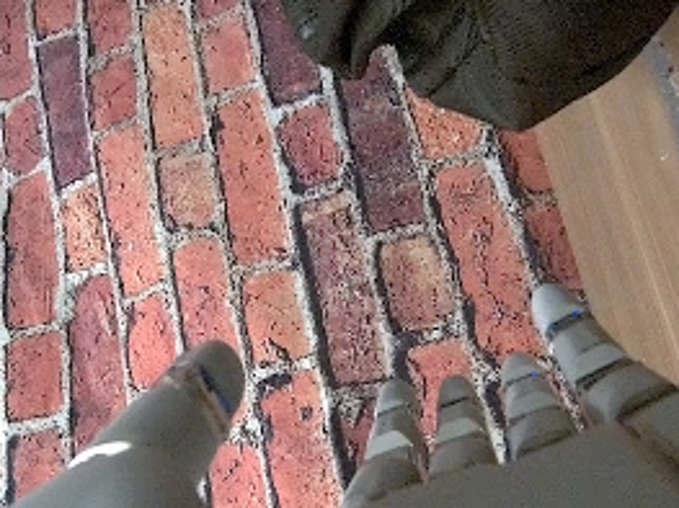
The point at (290,328) vs the point at (135,168): is the first one nearer the camera? Write 1 for yes and 0 for no.
Answer:
1
Find the depth of the point at (228,194). Use cm. Tell me briefly.
Answer:
The depth of the point at (228,194) is 61.2 centimeters.
Find the depth of the point at (212,174). Use cm. Use a full sentence.
Answer:
In this image, the depth of the point at (212,174) is roughly 62.6 centimeters.
Compute the norm of the vector from the point at (212,174) to the point at (290,328). Use cm. Use a full sentence.
Answer:
The estimated distance from the point at (290,328) to the point at (212,174) is 18.5 centimeters.
How far is the point at (675,264) from the point at (63,339)? Use cm. Use a full sentence.
Answer:
From the point at (675,264) to the point at (63,339) it is 57.6 centimeters.
What is the distance between the camera and the point at (675,264)? Use cm. Use a full sentence.
Answer:
Seen from the camera, the point at (675,264) lies at a depth of 29.6 centimeters.
Camera-to-point at (63,339) range? Use cm. Use a full sentence.
Answer:
From the viewpoint of this photo, the point at (63,339) is 62.0 centimeters away.
